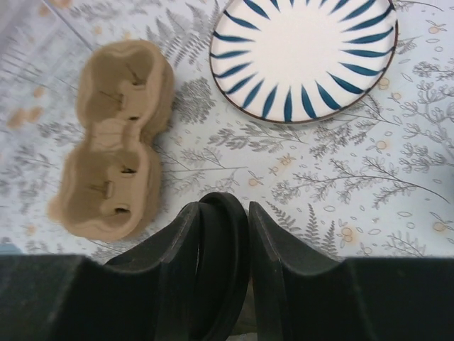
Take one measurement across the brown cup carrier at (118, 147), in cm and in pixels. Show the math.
Physical size ≈ 21.3 cm
Endpoints: (100, 239), (139, 41)
Apparent size = √((139 - 100)² + (239 - 41)²) = 202 px
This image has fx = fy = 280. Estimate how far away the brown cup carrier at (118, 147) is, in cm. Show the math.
Distance = focal length × physical size / apparent size = 280 × 21.3 / 202 = 29.5 cm
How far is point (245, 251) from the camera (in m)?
0.149
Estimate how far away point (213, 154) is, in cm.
32.8
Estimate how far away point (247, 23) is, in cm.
34.3
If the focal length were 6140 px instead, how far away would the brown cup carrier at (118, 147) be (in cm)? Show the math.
Distance = focal length × physical size / apparent size = 6140 × 21.3 / 202 = 647.4 cm
